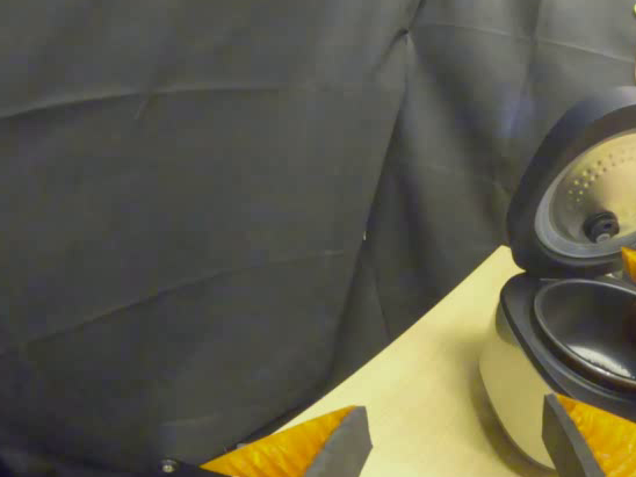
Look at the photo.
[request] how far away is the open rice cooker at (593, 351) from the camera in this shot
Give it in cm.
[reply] The depth is 36.8 centimetres.
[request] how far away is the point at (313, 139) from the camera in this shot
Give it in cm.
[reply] The depth is 76.8 centimetres.
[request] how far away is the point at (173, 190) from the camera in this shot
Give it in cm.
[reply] The depth is 63.9 centimetres.
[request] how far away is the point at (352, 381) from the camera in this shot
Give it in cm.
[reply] The depth is 42.3 centimetres.
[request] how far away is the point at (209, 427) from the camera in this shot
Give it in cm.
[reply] The depth is 81.7 centimetres.
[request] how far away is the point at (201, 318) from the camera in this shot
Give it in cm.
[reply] The depth is 74.8 centimetres.
